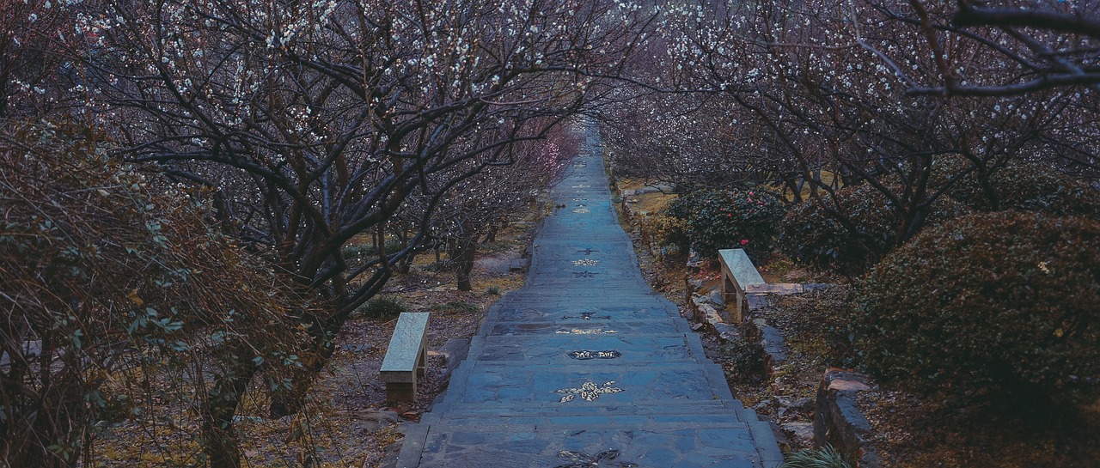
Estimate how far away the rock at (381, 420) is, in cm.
705.9
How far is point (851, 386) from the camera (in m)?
5.809
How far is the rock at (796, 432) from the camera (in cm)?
628.9
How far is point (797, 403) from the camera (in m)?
6.848
